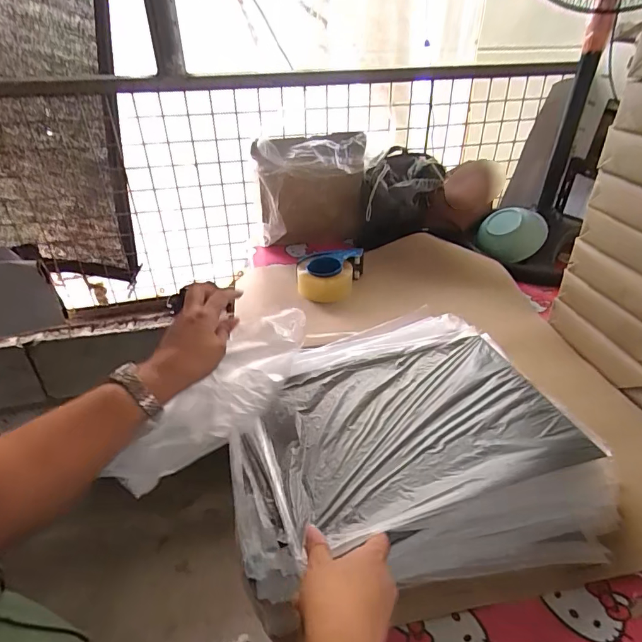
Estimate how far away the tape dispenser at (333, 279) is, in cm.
97.1
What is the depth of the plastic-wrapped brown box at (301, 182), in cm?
109.9
